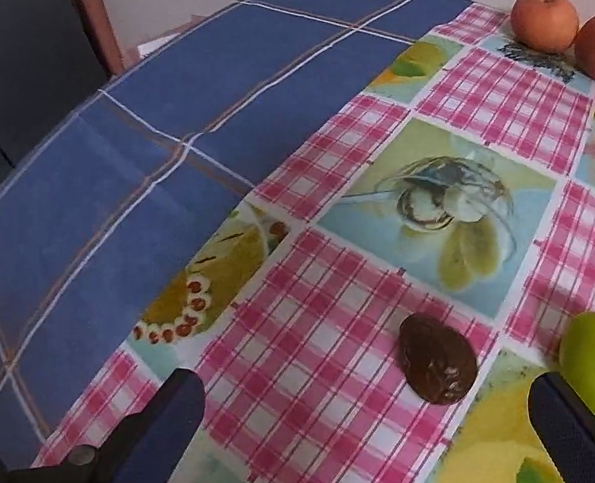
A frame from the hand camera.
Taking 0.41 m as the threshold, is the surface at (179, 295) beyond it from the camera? No
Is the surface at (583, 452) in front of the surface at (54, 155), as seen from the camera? Yes
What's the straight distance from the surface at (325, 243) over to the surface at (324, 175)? 0.053 m
